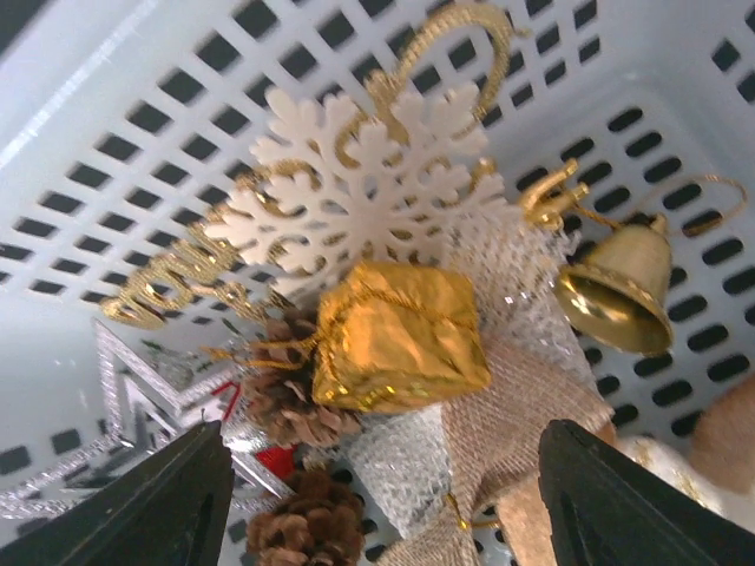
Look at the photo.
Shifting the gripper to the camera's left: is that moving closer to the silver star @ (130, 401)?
Yes
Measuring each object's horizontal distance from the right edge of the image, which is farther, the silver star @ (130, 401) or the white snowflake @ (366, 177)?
The silver star
